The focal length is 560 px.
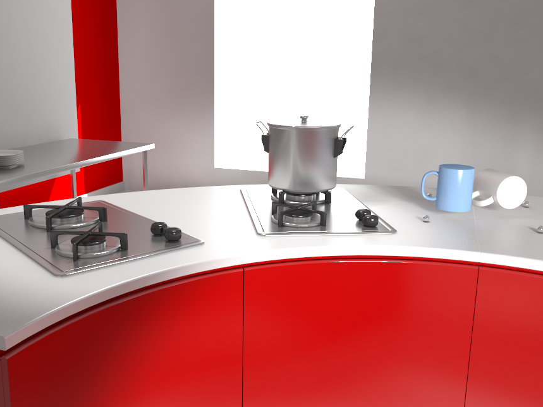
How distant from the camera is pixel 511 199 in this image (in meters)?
1.34

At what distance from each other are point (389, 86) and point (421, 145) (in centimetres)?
55

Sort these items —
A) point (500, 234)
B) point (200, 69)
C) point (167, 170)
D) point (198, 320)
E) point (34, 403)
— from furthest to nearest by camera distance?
point (167, 170) → point (200, 69) → point (500, 234) → point (198, 320) → point (34, 403)

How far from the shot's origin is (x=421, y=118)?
462 centimetres

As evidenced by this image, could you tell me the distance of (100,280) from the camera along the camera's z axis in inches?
35.4

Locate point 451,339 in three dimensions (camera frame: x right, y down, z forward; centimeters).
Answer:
(36, 27, 114)

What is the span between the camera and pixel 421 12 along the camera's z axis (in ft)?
14.6

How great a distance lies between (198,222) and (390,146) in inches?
146

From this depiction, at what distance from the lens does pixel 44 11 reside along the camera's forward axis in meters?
3.85

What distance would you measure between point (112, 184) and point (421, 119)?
9.62 feet

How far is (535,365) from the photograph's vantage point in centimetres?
109

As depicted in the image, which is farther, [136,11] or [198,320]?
[136,11]

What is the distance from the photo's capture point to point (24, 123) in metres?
3.77

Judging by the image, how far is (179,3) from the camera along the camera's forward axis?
501 centimetres

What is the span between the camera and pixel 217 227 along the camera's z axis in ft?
3.97

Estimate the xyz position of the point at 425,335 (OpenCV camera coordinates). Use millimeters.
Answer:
(311, 267, 1150)

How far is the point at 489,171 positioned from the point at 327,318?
583mm

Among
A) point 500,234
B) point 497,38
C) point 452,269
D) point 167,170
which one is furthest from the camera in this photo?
point 167,170

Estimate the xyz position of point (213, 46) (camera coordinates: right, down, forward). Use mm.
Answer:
(-524, -1416, 5004)

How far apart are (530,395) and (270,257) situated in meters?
0.57

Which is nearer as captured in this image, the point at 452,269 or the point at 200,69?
the point at 452,269

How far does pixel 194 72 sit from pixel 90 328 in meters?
4.50

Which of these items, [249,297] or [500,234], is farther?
[500,234]
